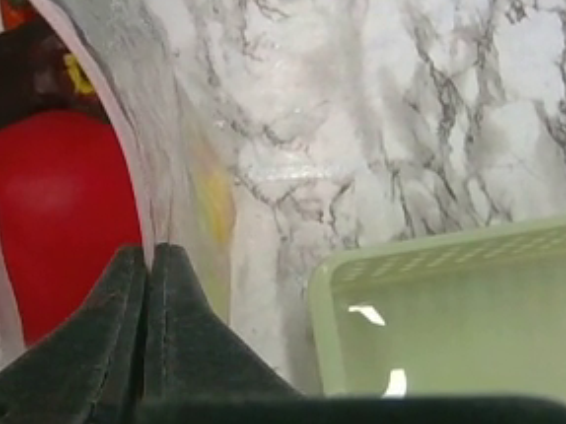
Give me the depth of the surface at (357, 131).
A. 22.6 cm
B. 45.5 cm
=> B.
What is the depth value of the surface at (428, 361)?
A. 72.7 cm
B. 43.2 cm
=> B.
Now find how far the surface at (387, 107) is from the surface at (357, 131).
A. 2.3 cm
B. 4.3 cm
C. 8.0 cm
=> A.
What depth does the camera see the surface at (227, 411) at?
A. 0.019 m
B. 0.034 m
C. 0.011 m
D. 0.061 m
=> B.
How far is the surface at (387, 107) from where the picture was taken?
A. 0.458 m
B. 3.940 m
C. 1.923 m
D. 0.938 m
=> A.
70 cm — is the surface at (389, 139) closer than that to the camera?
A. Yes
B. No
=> A.
